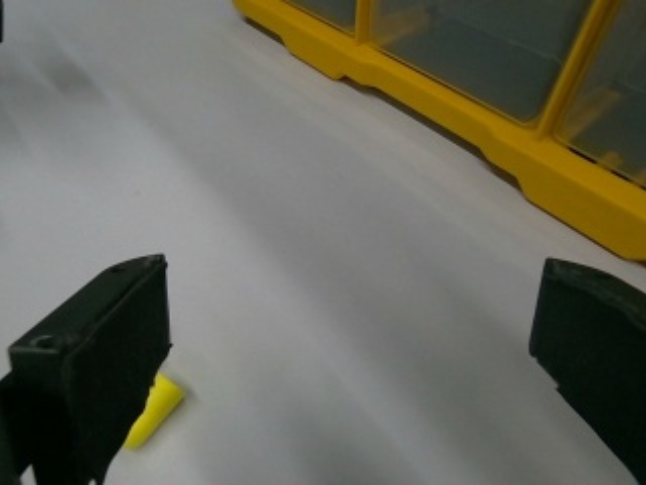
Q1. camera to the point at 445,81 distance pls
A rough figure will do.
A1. 0.23m

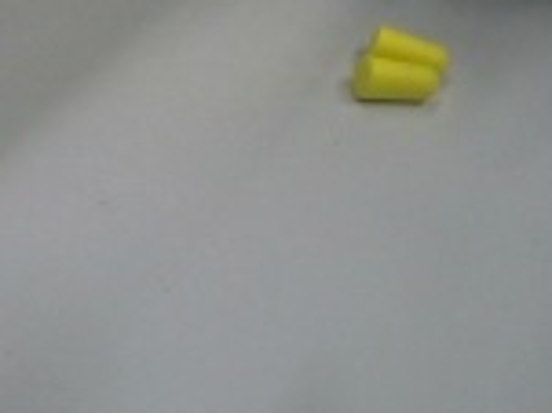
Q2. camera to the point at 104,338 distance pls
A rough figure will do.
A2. 0.17m

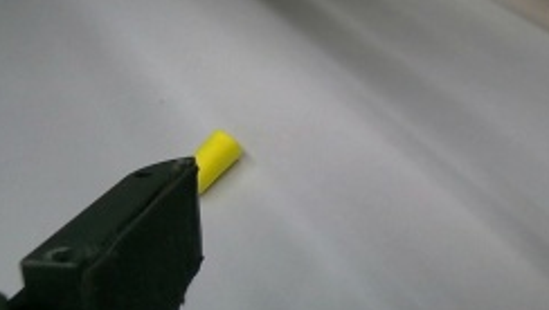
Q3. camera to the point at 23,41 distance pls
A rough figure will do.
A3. 0.25m

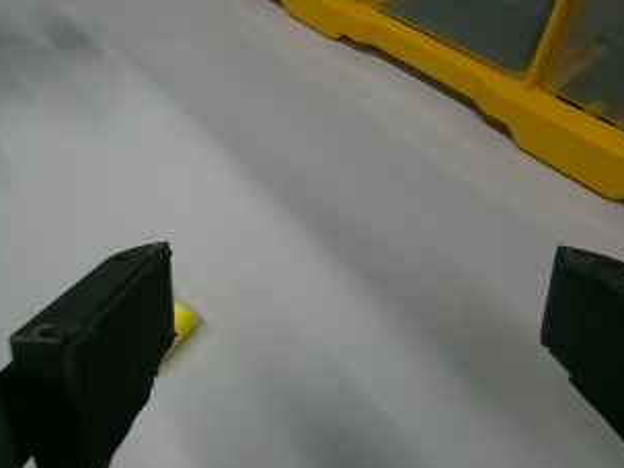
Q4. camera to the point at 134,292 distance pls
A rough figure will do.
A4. 0.08m

